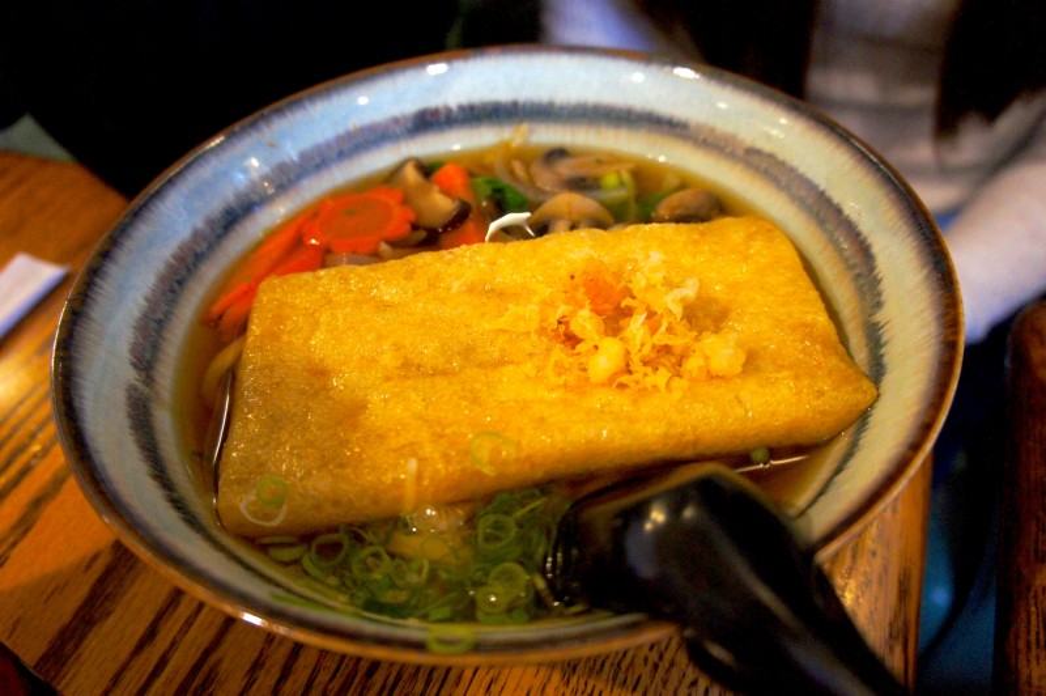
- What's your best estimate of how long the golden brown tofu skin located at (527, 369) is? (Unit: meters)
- Best guess, 0.128 meters.
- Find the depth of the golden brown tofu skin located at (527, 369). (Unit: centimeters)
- Roughly 18.6 centimeters.
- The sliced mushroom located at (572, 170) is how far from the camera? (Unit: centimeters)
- Approximately 25.4 centimeters.
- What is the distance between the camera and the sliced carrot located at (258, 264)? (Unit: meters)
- That's 0.232 meters.
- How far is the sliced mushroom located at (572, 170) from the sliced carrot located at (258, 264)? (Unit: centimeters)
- About 9.2 centimeters.
